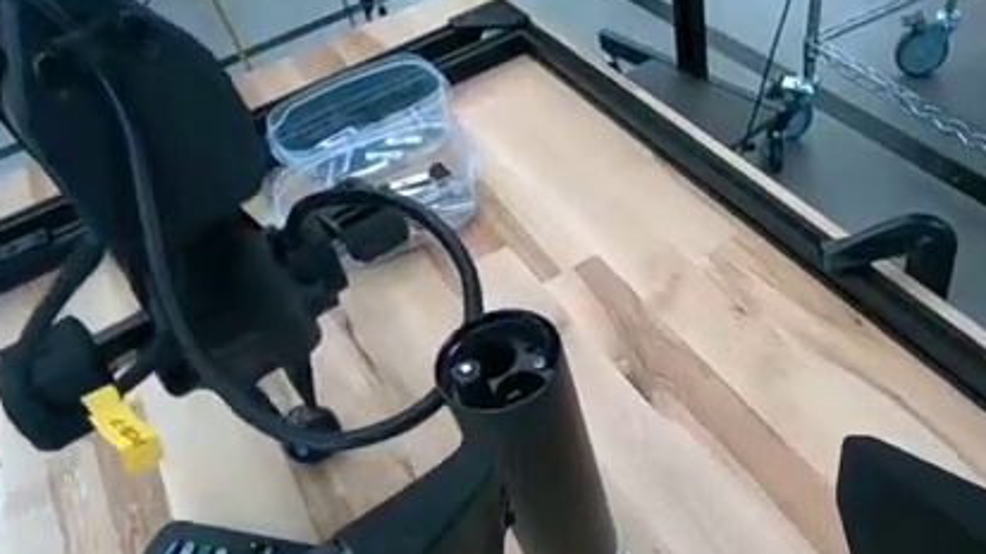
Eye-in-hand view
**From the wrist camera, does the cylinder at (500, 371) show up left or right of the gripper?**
left

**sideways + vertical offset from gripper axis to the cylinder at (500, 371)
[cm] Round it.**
left: 4 / down: 3

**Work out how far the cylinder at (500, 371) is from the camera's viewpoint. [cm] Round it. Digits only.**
22

